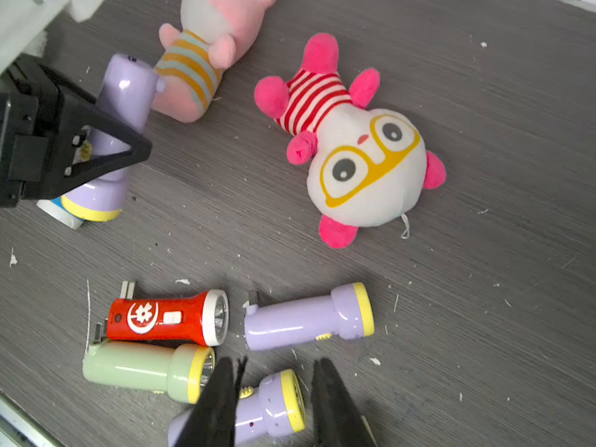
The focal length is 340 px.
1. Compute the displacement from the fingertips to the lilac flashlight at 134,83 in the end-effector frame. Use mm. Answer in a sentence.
The fingertips need to go 110 millimetres left, 38 millimetres up and 186 millimetres forward.
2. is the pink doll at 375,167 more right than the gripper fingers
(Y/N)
Y
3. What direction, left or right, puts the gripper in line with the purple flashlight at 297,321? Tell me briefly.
Confirmed: right.
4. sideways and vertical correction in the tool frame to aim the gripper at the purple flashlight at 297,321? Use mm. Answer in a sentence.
Aligning the claw with the purple flashlight at 297,321 in the gripper frame takes 12 millimetres right and 159 millimetres down.
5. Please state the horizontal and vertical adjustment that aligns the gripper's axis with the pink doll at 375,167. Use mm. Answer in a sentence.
The alignment correction needed for the pink doll at 375,167 in the gripper's frame is 81 millimetres right and 37 millimetres down.
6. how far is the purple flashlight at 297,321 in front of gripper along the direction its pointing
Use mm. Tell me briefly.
162 millimetres forward.
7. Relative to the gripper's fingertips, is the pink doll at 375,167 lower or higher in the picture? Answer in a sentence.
The pink doll at 375,167 is higher in the picture.
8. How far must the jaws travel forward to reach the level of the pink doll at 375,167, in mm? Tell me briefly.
216 millimetres or so.
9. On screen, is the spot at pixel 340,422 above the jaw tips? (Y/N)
N.
